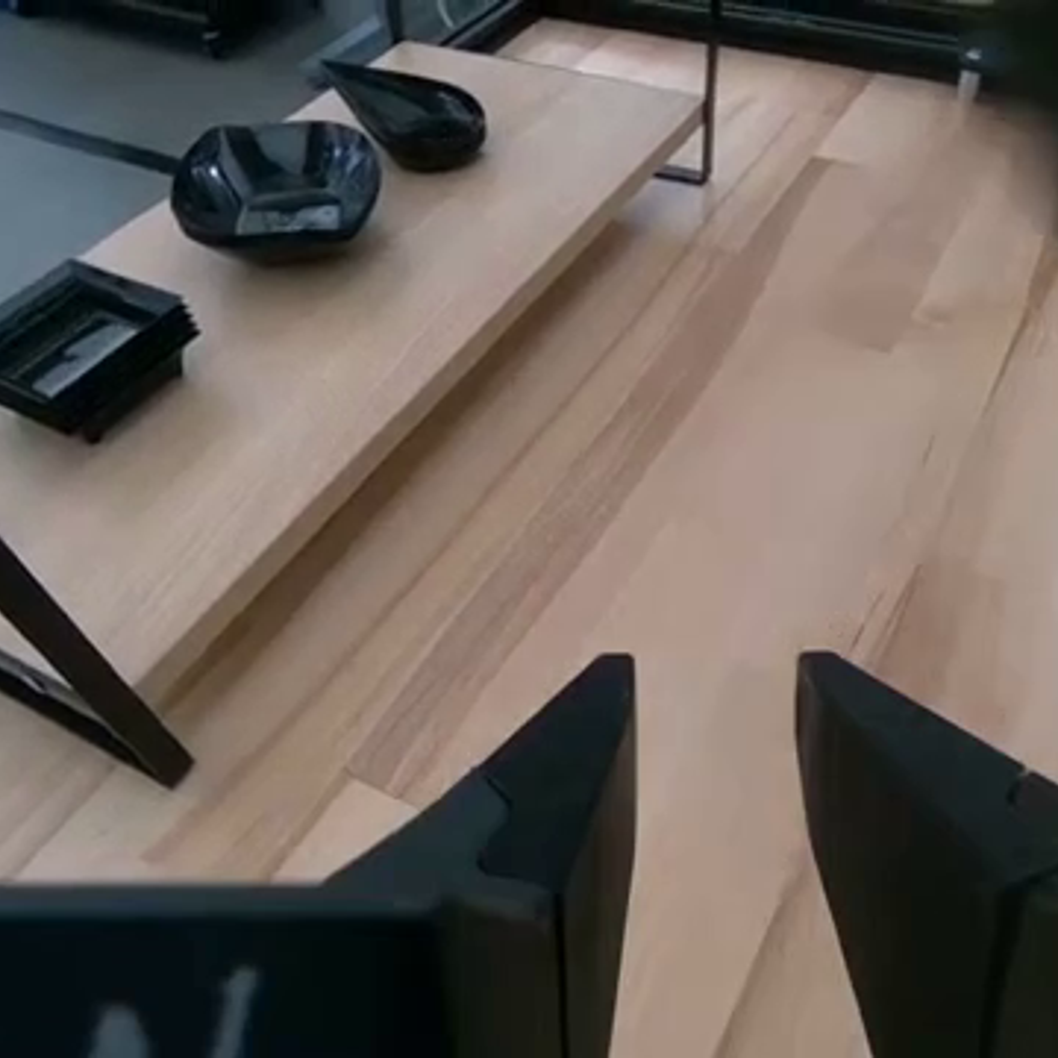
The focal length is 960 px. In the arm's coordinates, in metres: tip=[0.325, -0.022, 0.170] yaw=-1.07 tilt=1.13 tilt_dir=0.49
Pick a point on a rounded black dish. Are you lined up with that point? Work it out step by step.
Rounded black dish: at (271, 180)
Going straight down, the gripper lands: below the image
Offset right in the image ≈ -0.164 m
Offset up in the image ≈ 0.325 m
Image right, in the arm's axes = (cos(yaw), sin(yaw)) = (cos(-1.07), sin(-1.07)) = (0.480, -0.877)
Image up, in the arm's axes = (-sin(yaw), cos(yaw)) = (0.877, 0.480)
Move = offset right * image right + offset up * image up = -0.164 * (0.480, -0.877) + 0.325 * (0.877, 0.480) = (0.206, 0.300) m
Goal = tip + move = (0.325, -0.022) + (0.206, 0.300) = (0.531, 0.278) m
Length of the move = sqrt(0.206^2 + 0.300^2) = 0.364 m
Lined up (within 0.02 m)? 0.364 >= 0.02, so no
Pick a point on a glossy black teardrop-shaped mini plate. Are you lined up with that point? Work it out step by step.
Glossy black teardrop-shaped mini plate: at (424, 116)
Going straight down, the gripper lands: below the image
Offset right in the image ≈ -0.109 m
Offset up in the image ≈ 0.388 m
Image right, in the arm's axes = (cos(yaw), sin(yaw)) = (cos(-1.07), sin(-1.07)) = (0.480, -0.877)
Image up, in the arm's axes = (-sin(yaw), cos(yaw)) = (0.877, 0.480)
Move = offset right * image right + offset up * image up = -0.109 * (0.480, -0.877) + 0.388 * (0.877, 0.480) = (0.288, 0.282) m
Goal = tip + move = (0.325, -0.022) + (0.288, 0.282) = (0.613, 0.260) m
Length of the move = sqrt(0.288^2 + 0.282^2) = 0.403 m
Lined up (within 0.02 m)? 0.403 >= 0.02, so no
